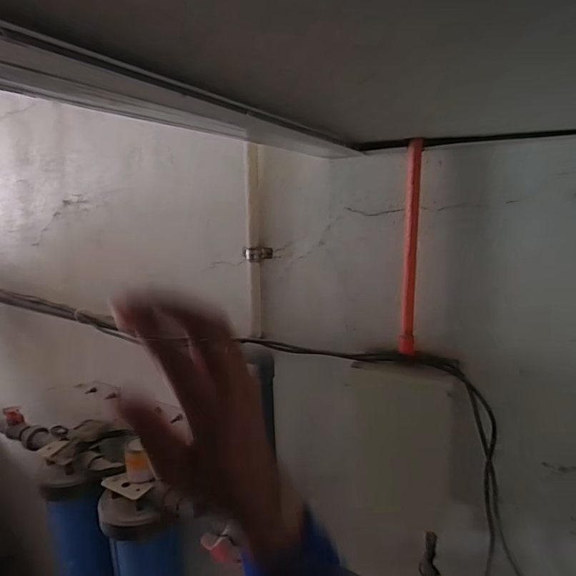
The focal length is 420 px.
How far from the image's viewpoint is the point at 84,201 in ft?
3.53

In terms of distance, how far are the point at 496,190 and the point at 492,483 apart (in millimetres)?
441

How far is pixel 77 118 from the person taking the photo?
1.03 metres

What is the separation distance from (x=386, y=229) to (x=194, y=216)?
0.44 m

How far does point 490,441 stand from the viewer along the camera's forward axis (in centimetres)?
64.7

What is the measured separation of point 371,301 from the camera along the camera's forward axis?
71.4cm

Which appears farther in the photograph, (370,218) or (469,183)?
(370,218)

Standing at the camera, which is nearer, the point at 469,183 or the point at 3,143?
the point at 469,183

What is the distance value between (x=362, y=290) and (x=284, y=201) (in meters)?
0.23

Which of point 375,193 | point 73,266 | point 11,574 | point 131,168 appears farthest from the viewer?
point 11,574

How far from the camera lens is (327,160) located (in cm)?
73.5

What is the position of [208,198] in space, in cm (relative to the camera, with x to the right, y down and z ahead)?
(-16.9, -19.1, 89.8)

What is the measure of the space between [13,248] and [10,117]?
37.5cm

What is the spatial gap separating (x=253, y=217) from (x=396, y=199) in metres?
0.29

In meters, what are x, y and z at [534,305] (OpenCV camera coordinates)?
(0.393, 0.028, 0.675)

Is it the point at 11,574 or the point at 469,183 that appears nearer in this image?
the point at 469,183

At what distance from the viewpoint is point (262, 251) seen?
0.82 metres

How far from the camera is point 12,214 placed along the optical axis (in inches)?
49.60

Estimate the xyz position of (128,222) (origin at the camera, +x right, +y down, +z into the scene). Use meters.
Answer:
(-0.389, -0.160, 1.035)

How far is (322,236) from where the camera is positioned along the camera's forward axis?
76.0 centimetres

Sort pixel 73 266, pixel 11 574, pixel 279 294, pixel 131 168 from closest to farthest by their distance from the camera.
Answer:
pixel 279 294 < pixel 131 168 < pixel 73 266 < pixel 11 574

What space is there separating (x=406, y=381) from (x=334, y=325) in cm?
16.9

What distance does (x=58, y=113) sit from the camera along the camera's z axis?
1.08 metres
